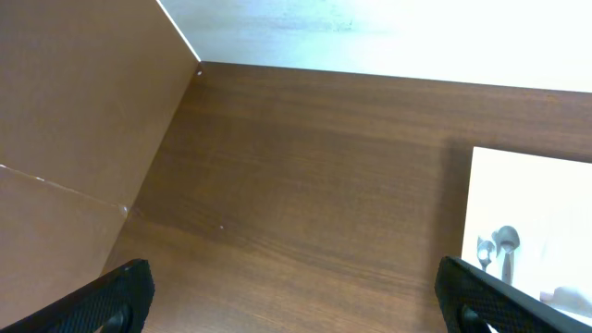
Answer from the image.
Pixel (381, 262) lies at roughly 50.3cm from the camera.
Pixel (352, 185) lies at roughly 56.6cm from the camera.
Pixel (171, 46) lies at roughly 70.6cm from the camera.
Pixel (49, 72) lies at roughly 48.6cm from the camera.
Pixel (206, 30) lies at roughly 67.9cm from the camera.
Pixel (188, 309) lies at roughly 55.0cm from the camera.
